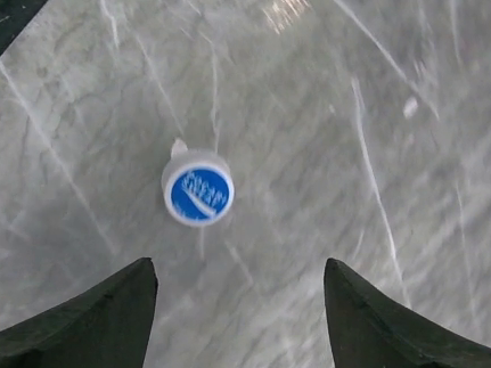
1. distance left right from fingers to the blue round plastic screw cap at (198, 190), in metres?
Left 0.018 metres.
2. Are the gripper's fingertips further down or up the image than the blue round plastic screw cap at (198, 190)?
Down.
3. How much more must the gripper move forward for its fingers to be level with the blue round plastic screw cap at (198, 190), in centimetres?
About 4.5 centimetres.
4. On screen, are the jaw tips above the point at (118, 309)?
Yes.
